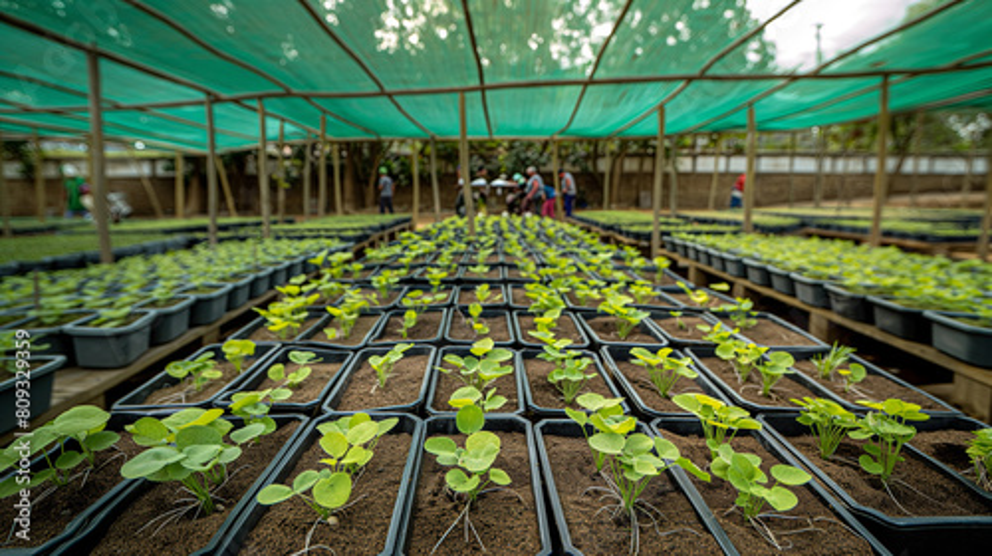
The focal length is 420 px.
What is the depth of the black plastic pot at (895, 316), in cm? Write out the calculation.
Opposite edges: (868, 297), (929, 342)
True size ≈ 37.7 cm
Size in pixels = √((929 − 868)² + (342 − 297)²) = 76 px
Distance from the camera = focal length × true size ÷ size in pixels = 420 × 37.7 ÷ 76 = 208.3 cm
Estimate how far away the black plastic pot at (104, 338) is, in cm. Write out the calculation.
Opposite edges: (62, 331), (152, 322)
True size ≈ 38.8 cm
Size in pixels = √((152 − 62)² + (331 − 322)²) = 90 px
Distance from the camera = focal length × true size ÷ size in pixels = 420 × 38.8 ÷ 90 = 181.1 cm
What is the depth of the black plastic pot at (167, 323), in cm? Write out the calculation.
Opposite edges: (139, 306), (191, 306)
True size ≈ 26.1 cm
Size in pixels = 191 − 139 = 52 px
Distance from the camera = focal length × true size ÷ size in pixels = 420 × 26.1 ÷ 52 = 210.8 cm
